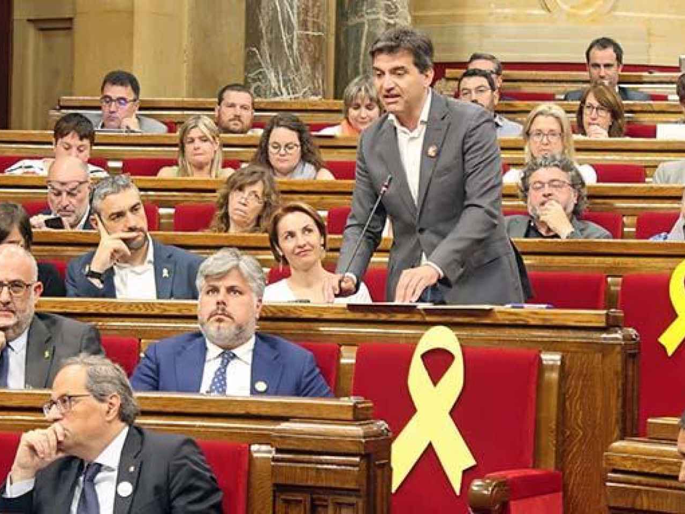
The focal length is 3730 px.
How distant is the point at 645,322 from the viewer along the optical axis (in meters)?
10.7

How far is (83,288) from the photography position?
11527mm

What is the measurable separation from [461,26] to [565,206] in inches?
523

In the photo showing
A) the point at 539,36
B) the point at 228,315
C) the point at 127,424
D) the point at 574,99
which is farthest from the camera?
the point at 539,36

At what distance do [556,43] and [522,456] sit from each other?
1710 centimetres

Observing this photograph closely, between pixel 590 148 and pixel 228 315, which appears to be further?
pixel 590 148

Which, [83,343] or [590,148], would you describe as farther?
[590,148]

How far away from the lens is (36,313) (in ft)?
32.0

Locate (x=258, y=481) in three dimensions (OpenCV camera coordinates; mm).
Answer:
(-168, 446, 7429)

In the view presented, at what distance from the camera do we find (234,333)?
30.0 ft

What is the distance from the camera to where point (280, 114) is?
51.5 ft

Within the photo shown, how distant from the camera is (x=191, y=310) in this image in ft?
32.3

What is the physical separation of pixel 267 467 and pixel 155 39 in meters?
15.9

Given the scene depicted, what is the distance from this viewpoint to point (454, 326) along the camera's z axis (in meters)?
8.99

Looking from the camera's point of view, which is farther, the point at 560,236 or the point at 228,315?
the point at 560,236

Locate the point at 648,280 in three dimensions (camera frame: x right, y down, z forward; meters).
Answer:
(0.89, 0.07, 10.81)

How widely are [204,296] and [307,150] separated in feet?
20.5

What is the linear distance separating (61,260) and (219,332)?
3483 mm

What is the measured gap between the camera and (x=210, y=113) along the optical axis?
20.5 metres

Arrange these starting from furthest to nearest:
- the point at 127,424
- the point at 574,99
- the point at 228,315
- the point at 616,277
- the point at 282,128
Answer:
the point at 574,99 > the point at 282,128 > the point at 616,277 > the point at 228,315 > the point at 127,424

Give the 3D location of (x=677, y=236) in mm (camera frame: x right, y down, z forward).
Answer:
(1111, -68, 12388)

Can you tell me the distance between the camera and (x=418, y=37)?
9.31 meters

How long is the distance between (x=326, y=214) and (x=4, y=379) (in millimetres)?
4677
